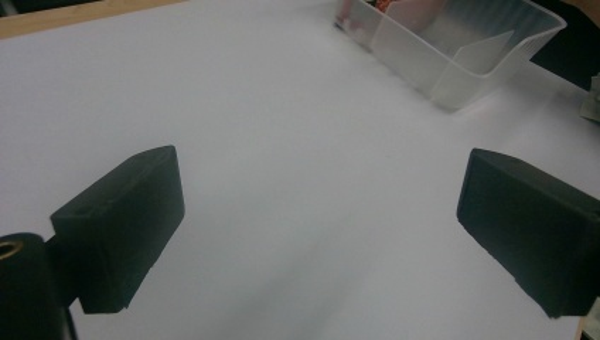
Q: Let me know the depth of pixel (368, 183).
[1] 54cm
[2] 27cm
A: [2] 27cm
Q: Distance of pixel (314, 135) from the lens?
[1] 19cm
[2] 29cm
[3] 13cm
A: [2] 29cm
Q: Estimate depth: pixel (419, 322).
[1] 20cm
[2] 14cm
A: [1] 20cm
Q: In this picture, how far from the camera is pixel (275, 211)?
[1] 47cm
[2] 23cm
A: [2] 23cm
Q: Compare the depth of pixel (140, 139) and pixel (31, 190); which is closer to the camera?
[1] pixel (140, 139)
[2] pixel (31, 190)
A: [2] pixel (31, 190)
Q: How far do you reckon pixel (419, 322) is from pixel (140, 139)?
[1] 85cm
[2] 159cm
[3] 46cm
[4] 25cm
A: [4] 25cm
